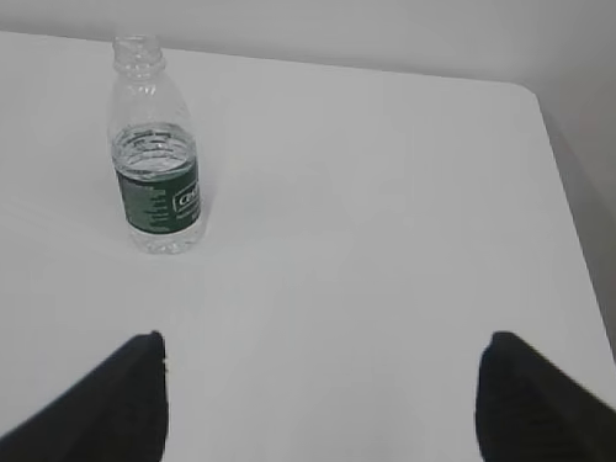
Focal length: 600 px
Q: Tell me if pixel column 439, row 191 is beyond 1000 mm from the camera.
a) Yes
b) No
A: b
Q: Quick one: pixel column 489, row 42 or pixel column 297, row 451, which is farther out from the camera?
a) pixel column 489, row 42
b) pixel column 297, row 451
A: a
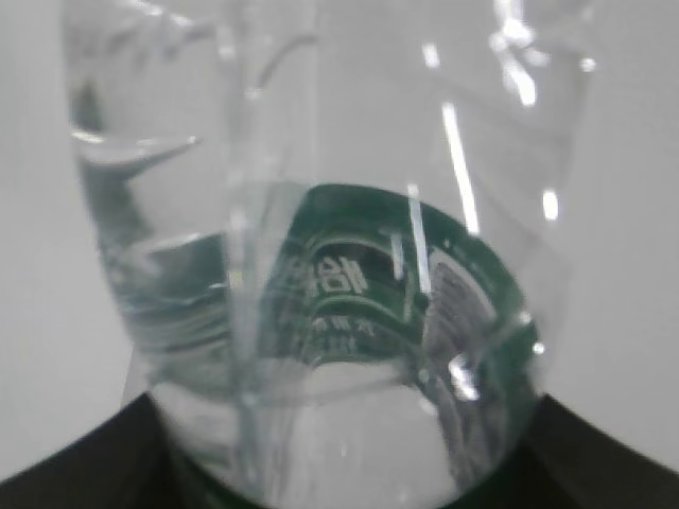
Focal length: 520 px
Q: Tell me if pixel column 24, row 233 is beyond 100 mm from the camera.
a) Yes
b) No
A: a
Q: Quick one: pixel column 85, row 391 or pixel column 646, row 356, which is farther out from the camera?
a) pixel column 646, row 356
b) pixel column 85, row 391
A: b
